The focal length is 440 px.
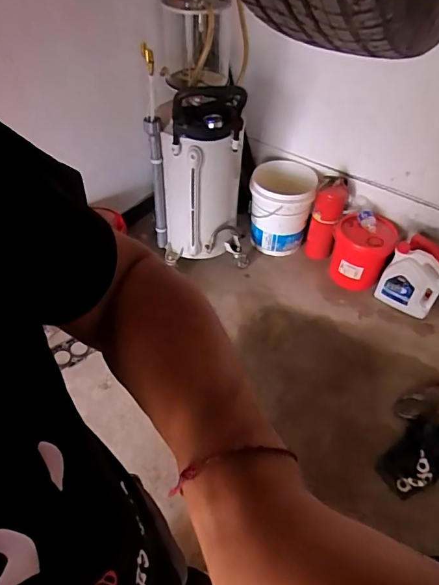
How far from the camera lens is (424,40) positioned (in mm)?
449

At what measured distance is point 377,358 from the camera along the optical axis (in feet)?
5.735

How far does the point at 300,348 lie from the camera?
1.852 m

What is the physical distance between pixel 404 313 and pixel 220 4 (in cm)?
136.7

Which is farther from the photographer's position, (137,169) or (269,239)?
(269,239)

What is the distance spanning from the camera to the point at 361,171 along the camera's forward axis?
1897 millimetres

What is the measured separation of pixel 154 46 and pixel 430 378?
1.557m

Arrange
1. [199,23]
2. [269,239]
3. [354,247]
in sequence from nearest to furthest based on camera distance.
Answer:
[199,23]
[354,247]
[269,239]

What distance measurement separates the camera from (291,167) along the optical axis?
6.612ft

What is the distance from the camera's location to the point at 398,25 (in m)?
0.367

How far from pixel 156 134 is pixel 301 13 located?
1256 millimetres

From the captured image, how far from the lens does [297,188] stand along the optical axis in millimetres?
1820

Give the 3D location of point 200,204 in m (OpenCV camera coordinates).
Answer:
(-0.075, -0.342, 1.728)

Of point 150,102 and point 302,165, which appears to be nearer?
point 150,102

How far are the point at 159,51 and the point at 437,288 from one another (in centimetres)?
136.5

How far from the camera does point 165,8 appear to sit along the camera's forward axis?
1.350 m

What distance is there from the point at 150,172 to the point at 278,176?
0.551 metres

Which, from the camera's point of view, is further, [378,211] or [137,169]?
[378,211]

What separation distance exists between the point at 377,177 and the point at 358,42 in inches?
63.52

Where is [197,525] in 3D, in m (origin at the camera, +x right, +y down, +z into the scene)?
(-0.009, 0.097, 0.184)

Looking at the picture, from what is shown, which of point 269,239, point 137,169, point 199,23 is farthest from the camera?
point 269,239

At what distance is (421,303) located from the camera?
6.094ft

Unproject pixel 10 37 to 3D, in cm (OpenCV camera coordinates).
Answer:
(-71.2, -86.4, 150.0)
